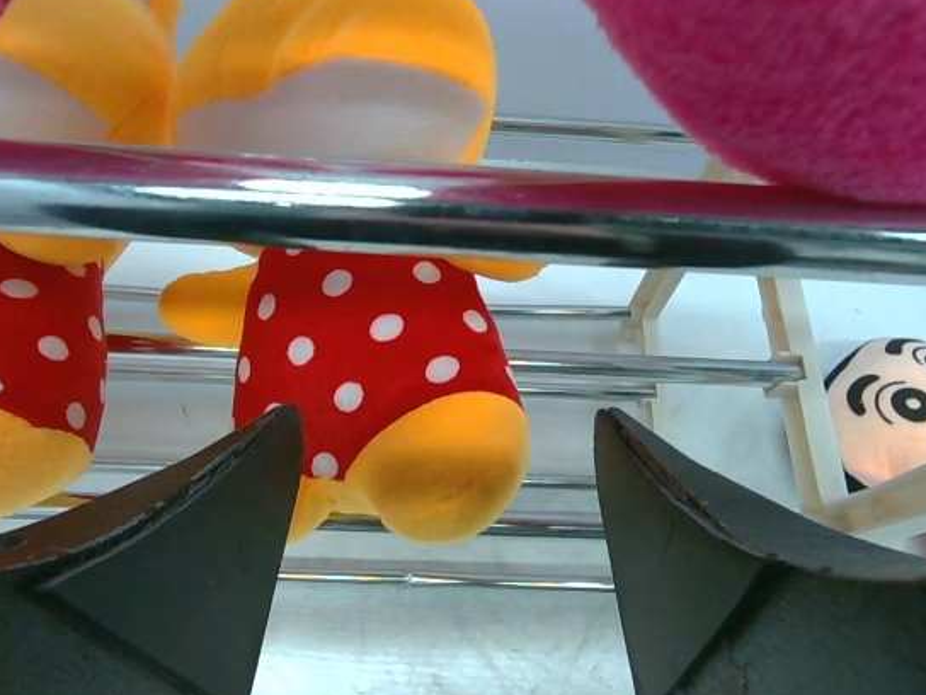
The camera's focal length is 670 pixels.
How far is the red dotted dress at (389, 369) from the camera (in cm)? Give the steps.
True span ≈ 7.9 cm
Endpoints: (238, 359), (510, 377)
Apparent span = √((510 - 238)² + (377 - 359)²) = 273 px
Distance = focal length × true span / apparent span = 670 × 7.9 / 273 = 19.4 cm
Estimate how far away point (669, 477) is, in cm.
10.0
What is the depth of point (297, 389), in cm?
17.6
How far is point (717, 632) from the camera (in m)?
0.075
